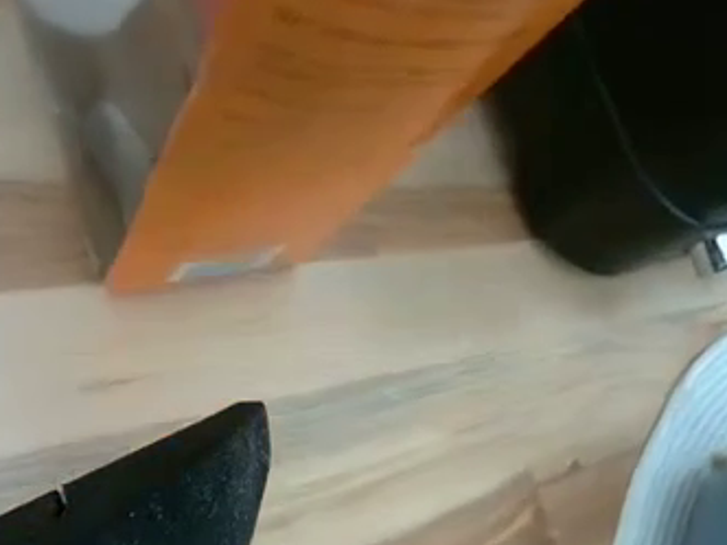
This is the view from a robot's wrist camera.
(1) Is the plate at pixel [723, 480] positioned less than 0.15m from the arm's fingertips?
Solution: No.
